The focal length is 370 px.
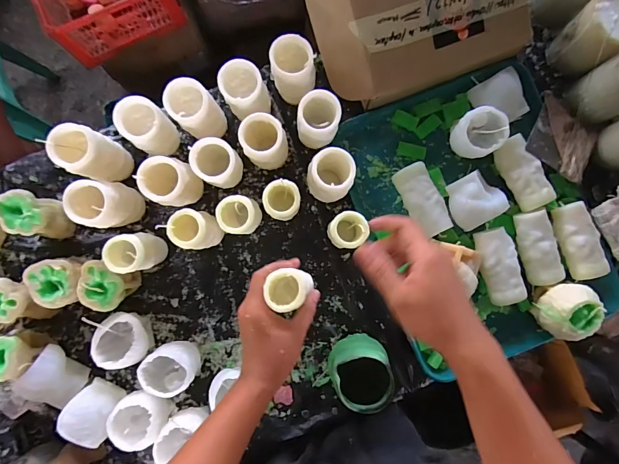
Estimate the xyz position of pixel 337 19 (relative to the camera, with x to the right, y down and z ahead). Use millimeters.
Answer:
(39, -294, 507)

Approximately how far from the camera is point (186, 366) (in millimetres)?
530

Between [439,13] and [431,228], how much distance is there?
0.989 ft

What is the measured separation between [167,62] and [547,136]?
3.578 feet

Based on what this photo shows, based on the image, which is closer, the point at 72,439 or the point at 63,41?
the point at 72,439

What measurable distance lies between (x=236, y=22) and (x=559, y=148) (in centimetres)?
105.2

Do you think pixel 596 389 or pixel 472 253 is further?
pixel 596 389

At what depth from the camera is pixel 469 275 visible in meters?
0.518

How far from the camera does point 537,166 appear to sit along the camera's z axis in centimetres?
52.9

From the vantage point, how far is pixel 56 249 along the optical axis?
607 millimetres

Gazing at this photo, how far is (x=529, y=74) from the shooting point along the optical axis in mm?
578

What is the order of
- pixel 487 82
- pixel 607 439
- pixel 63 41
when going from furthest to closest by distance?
pixel 607 439, pixel 63 41, pixel 487 82

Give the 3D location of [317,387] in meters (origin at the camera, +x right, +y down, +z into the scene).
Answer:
(0.014, 0.247, 0.582)

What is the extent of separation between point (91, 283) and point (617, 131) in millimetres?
794

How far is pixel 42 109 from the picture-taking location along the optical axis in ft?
4.441

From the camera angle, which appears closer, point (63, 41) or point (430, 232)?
point (430, 232)

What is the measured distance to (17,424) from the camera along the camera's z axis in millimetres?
577

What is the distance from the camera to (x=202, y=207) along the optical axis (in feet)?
1.997

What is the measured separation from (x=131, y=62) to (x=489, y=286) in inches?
45.02

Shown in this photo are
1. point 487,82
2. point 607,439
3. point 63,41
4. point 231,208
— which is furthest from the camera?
point 607,439

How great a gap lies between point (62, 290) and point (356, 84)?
0.508 meters

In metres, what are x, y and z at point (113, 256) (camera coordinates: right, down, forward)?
(-0.257, 0.032, 0.499)

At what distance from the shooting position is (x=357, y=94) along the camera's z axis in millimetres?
550
